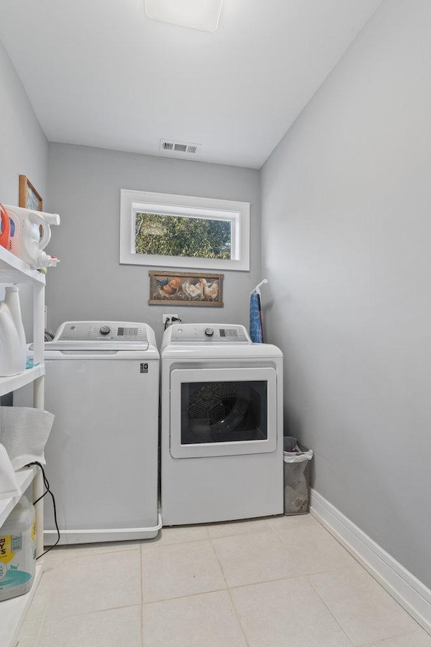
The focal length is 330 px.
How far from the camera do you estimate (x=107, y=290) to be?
2.56 m

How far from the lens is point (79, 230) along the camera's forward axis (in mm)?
2526

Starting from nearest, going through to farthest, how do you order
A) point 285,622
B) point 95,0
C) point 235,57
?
1. point 285,622
2. point 95,0
3. point 235,57

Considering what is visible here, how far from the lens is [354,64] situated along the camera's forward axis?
5.33 ft

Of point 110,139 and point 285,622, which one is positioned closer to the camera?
point 285,622

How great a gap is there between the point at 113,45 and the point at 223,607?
2547 mm

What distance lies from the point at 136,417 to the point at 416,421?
1.25 m

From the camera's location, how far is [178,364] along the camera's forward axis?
5.86ft

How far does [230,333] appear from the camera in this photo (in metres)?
2.34

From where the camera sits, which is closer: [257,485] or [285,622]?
[285,622]

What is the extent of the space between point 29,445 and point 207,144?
228 cm

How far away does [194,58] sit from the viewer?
1.75 metres

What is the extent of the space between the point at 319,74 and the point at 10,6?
152 centimetres

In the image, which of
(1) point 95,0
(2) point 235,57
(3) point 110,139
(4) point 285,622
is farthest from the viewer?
(3) point 110,139

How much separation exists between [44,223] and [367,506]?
183 cm

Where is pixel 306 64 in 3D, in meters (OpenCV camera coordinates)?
(0.49, -1.38, 1.79)

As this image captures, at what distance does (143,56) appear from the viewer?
5.71ft

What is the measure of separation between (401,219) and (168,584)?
5.77 ft

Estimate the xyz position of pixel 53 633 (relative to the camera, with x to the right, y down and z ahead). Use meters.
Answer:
(-0.55, 1.06, 1.14)

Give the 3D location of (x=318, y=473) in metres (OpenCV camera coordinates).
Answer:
(0.59, 0.85, 1.89)

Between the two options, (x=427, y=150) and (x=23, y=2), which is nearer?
(x=427, y=150)

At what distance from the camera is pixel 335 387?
5.72 ft

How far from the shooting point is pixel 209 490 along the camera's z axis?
1789 millimetres
